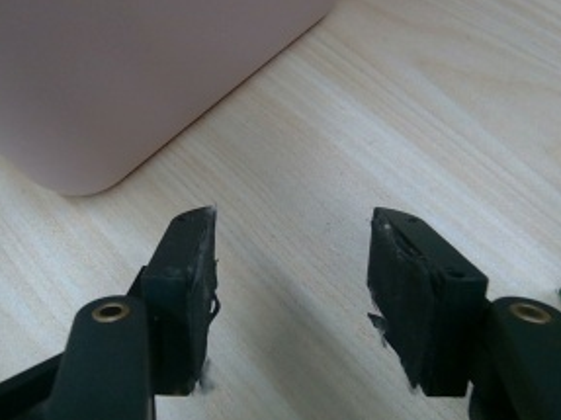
- front-most of point x=376, y=174, point x=407, y=352: point x=407, y=352
